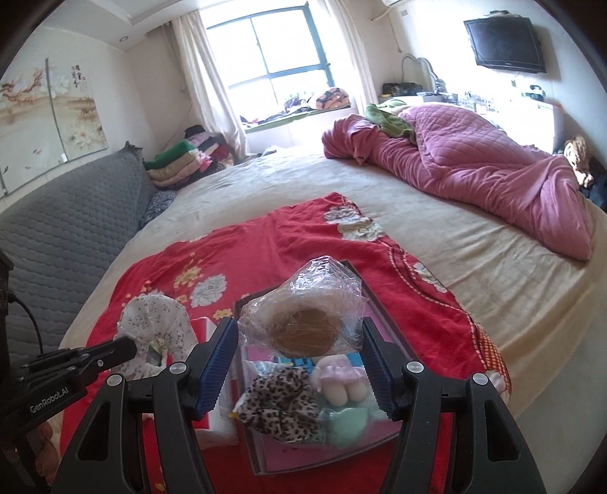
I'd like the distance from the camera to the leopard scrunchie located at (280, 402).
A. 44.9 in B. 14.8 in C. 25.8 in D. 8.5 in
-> D
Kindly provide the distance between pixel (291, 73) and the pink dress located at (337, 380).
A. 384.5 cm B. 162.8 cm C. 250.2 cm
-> A
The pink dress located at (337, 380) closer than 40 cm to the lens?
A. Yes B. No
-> A
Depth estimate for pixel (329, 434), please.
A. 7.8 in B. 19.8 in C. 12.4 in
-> A
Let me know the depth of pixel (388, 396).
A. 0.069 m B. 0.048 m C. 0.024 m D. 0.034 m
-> A
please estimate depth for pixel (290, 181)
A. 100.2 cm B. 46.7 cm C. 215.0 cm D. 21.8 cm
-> A
